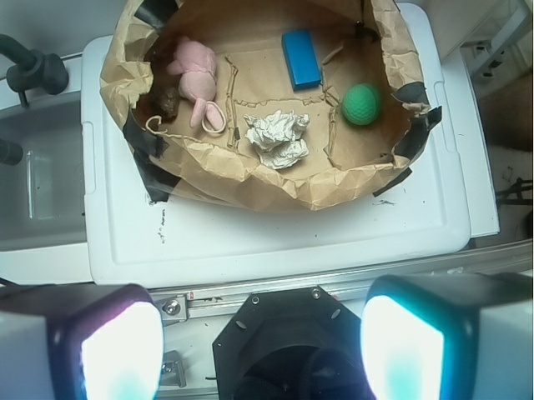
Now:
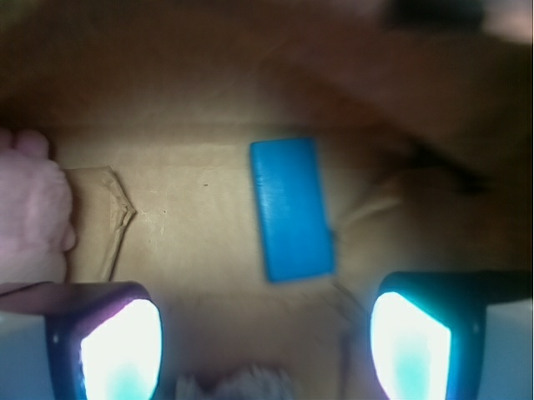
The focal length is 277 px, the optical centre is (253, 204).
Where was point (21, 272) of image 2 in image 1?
[205, 81]
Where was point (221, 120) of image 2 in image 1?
[269, 29]
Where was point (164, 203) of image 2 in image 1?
[249, 65]
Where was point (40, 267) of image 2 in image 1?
[210, 82]
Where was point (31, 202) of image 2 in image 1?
[206, 57]
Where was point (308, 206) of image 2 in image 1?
[308, 57]
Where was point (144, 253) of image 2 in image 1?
[243, 84]
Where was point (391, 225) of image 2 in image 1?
[349, 66]
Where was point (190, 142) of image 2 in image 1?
[256, 40]
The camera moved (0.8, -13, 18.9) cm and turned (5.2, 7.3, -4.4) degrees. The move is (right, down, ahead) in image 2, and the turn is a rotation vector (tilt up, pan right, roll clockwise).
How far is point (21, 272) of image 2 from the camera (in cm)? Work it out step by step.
Match in image 1: (205, 81)
Lens distortion: too large to triangulate
Estimated depth ≈ 9.3 cm
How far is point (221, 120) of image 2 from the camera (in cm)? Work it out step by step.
Match in image 1: (269, 29)
Lens distortion: too large to triangulate
Estimated depth ≈ 13.6 cm
